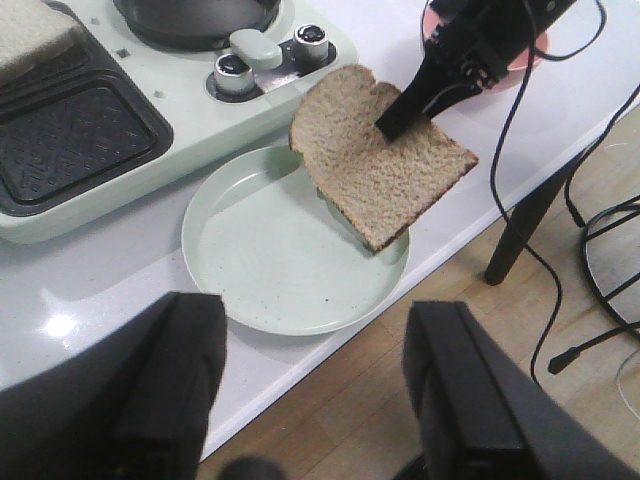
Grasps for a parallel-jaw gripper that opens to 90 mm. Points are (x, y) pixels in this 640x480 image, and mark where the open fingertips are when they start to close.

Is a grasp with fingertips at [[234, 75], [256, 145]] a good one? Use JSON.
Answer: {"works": false, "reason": "finger_hits_object"}

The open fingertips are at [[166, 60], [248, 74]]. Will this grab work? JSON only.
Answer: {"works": false, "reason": "finger_hits_object"}

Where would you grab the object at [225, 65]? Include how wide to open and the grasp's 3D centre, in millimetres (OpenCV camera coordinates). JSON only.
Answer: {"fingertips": [[206, 64], [295, 75]], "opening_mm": 78, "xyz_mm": [-61, -129, 431]}

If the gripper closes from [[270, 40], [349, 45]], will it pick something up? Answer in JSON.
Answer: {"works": true}

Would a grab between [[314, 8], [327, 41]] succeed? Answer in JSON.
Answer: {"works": false, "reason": "finger_hits_object"}

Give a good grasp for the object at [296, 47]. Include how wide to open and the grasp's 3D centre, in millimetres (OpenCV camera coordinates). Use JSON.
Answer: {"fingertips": [[280, 45], [339, 49]], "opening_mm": 56, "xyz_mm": [-10, -161, 467]}

